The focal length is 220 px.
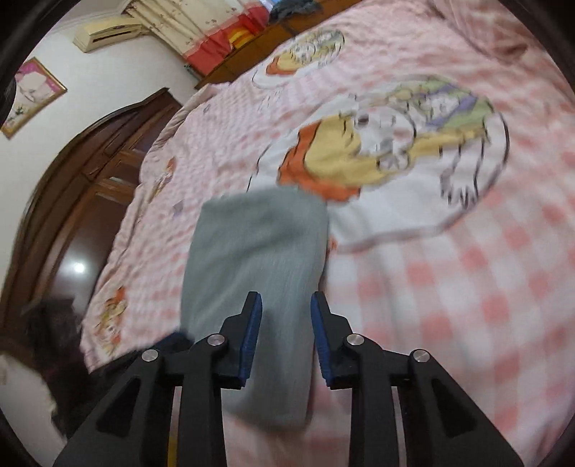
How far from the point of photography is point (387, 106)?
0.685ft

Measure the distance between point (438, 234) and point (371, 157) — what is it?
10.8 centimetres

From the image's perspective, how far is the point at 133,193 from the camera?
33.00 inches

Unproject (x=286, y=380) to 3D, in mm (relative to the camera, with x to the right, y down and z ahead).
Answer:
(-1, 74, 101)

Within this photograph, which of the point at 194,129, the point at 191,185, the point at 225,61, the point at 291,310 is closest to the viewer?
the point at 291,310

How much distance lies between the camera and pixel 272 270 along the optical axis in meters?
0.151

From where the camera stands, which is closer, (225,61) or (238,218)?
(238,218)

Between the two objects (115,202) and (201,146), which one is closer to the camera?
(201,146)

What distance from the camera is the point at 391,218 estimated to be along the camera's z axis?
0.142 m

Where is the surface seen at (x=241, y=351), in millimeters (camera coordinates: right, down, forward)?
(-17, 40, 72)

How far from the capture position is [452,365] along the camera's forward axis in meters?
0.074

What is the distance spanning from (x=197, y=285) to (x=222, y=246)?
0.148ft

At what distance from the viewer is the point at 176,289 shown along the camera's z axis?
0.916 feet

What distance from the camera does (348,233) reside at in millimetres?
161

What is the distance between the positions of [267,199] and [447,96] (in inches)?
9.39

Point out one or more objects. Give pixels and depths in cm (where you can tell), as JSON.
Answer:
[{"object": "dark wooden wardrobe", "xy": [90, 179]}, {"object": "pants", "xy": [259, 244], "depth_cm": 17.0}]

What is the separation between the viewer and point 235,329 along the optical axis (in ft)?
0.277

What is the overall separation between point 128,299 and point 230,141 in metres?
0.455
